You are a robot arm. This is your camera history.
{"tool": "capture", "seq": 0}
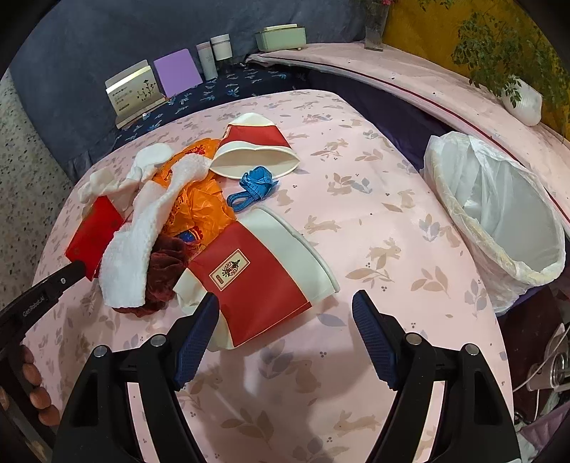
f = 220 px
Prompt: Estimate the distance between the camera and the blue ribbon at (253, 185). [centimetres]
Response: From the lens, the blue ribbon at (253, 185) is about 20 cm away.

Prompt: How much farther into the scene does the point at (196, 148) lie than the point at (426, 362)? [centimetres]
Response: Seen from the camera, the point at (196, 148) lies further off than the point at (426, 362) by about 18 cm.

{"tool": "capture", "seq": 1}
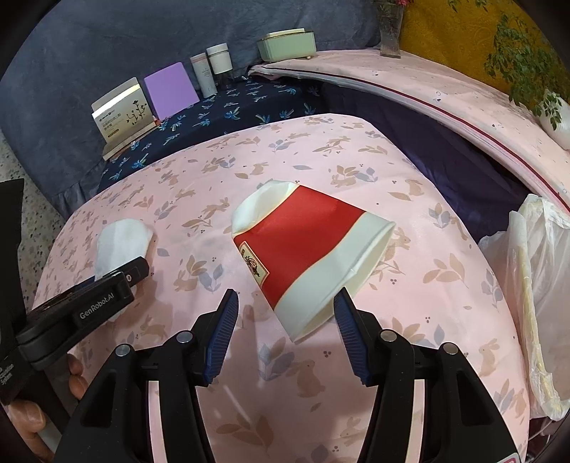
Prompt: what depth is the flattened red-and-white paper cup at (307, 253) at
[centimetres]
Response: The flattened red-and-white paper cup at (307, 253) has a depth from the camera of 12 cm.

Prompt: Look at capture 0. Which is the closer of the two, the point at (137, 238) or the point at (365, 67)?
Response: In the comparison between the point at (137, 238) and the point at (365, 67), the closer to the camera is the point at (137, 238).

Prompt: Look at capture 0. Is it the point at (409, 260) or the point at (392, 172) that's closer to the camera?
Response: Between the point at (409, 260) and the point at (392, 172), the one closer to the camera is the point at (409, 260).

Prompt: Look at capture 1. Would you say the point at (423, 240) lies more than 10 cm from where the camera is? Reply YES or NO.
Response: YES.

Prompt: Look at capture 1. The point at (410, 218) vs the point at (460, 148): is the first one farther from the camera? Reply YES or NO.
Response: NO.

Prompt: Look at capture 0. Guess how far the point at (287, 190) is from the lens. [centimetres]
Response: Looking through the camera, the point at (287, 190) is about 22 cm away.

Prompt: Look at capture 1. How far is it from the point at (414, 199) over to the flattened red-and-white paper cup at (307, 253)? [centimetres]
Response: The segment joining the point at (414, 199) and the flattened red-and-white paper cup at (307, 253) has a length of 12 cm.

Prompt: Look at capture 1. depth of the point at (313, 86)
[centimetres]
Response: Looking through the camera, the point at (313, 86) is about 55 cm away.

